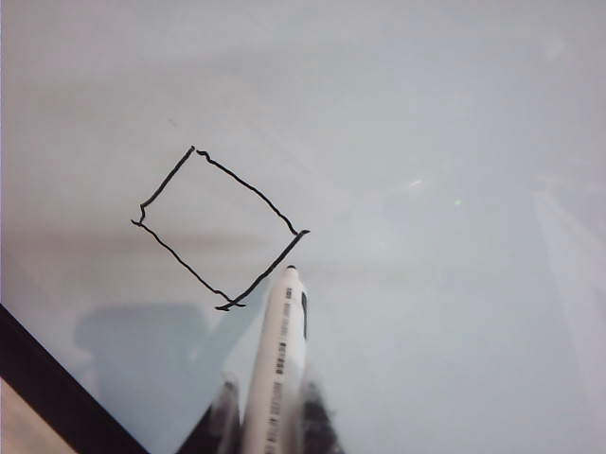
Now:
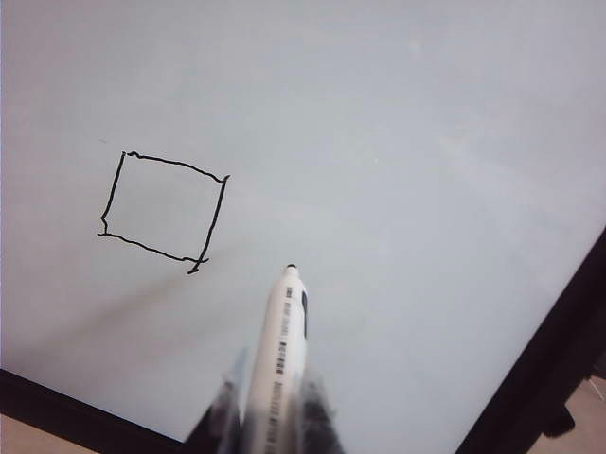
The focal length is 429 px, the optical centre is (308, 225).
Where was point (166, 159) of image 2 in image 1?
[239, 177]
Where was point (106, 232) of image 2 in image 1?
[141, 222]
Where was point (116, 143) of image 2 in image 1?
[188, 134]
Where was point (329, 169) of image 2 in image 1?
[440, 283]
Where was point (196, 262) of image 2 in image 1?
[229, 302]
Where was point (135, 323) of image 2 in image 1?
[141, 326]
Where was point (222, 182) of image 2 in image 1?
[298, 234]
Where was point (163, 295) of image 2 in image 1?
[180, 315]
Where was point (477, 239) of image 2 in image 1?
out of view
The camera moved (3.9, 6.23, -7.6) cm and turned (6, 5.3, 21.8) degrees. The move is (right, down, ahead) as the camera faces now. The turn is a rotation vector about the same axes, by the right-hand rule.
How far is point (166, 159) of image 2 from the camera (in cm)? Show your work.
Same point in image 1: (239, 177)
Lens distortion: small
With the camera's turn undone = (239, 177) rotated by (-6, -5.3, -21.8) degrees = (194, 258)
Shift in y = 258 - 159 = 99 px
Pixels from centre = 258 - 225 = 33 px
Depth = (focal length · move down - pixels from centre · move ahead) / shift = (429 · 6.23 - 33 · (-7.6)) / 99 = (2672.67 - (-250.8)) / 99 = 2923.47 / 99 = 29.5 cm
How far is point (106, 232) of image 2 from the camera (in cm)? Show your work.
Same point in image 1: (141, 222)
Lens distortion: small
With the camera's turn undone = (141, 222) rotated by (-6, -5.3, -21.8) degrees = (112, 340)
Shift in y = 340 - 232 = 108 px
Pixels from centre = 340 - 225 = 115 px
Depth = (focal length · move down - pixels from centre · move ahead) / shift = (429 · 6.23 - 115 · (-7.6)) / 108 = (2672.67 - (-874)) / 108 = 3546.67 / 108 = 32.8 cm
